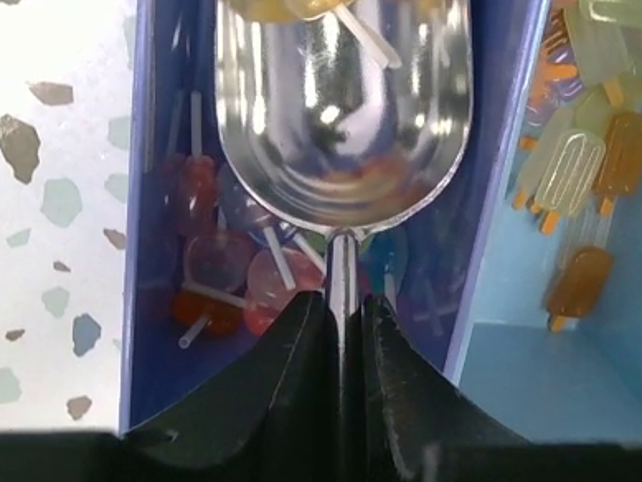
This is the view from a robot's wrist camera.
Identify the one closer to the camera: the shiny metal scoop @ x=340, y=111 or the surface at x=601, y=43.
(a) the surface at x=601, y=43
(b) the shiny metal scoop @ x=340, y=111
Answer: (b) the shiny metal scoop @ x=340, y=111
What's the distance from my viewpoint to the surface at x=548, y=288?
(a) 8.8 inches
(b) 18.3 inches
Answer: (a) 8.8 inches
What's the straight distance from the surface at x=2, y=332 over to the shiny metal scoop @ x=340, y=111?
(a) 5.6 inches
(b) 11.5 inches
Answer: (a) 5.6 inches
